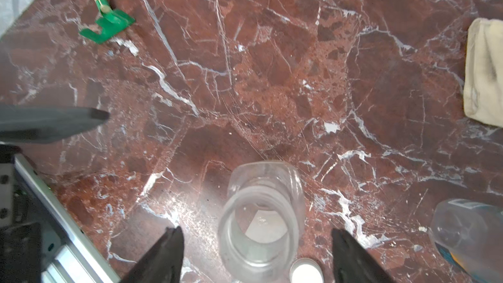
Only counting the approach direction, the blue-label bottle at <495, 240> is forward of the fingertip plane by 6.6 cm.
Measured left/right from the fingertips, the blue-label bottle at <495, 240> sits 21.3 cm right.
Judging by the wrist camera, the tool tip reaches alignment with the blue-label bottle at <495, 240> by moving down.
